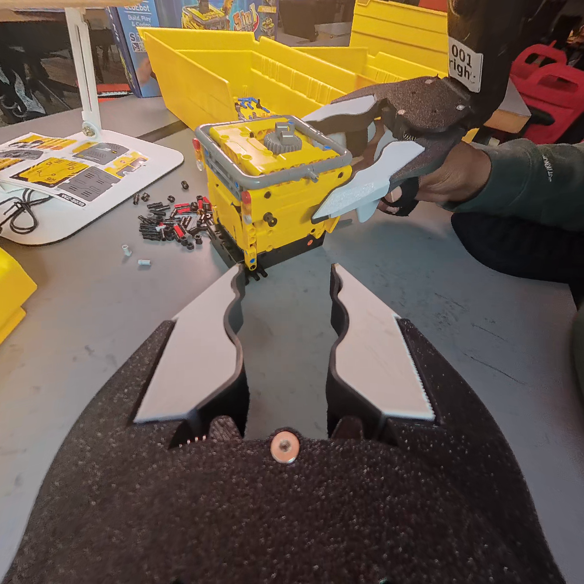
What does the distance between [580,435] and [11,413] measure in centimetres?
38.2

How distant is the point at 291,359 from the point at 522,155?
1.008 feet

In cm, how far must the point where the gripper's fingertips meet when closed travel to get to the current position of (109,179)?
28.5

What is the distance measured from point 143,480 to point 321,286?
205 millimetres

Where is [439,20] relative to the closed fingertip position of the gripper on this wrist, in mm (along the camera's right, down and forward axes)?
(300, -539, 348)

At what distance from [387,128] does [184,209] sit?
226 mm

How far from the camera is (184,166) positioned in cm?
34.4

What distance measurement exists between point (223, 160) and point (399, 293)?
0.640 ft

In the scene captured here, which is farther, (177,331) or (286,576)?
(177,331)

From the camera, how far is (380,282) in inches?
9.90

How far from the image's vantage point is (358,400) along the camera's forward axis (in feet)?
0.220

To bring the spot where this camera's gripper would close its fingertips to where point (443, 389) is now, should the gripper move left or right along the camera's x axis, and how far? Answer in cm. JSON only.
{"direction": "right", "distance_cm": 4.2}

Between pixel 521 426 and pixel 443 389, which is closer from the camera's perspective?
pixel 443 389

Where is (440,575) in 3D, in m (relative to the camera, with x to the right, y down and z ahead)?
(0.023, 0.043, 0.037)

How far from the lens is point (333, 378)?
0.073 m

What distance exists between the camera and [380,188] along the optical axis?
0.620 feet

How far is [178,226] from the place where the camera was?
257 millimetres

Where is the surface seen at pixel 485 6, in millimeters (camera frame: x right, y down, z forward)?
(115, -169, 145)

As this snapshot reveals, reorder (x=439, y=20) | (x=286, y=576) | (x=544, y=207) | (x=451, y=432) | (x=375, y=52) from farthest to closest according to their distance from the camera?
(x=375, y=52)
(x=439, y=20)
(x=544, y=207)
(x=451, y=432)
(x=286, y=576)

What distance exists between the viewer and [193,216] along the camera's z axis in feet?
0.907

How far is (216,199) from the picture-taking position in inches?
8.37

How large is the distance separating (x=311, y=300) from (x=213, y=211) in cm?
12.4

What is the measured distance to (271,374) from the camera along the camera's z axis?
181 millimetres

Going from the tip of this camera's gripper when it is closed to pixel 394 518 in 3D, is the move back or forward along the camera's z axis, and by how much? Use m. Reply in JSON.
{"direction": "back", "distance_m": 0.110}

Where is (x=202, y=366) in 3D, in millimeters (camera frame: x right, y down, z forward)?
(-27, 23, 75)

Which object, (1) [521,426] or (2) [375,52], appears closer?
(1) [521,426]

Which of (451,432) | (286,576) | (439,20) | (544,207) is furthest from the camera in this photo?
(439,20)
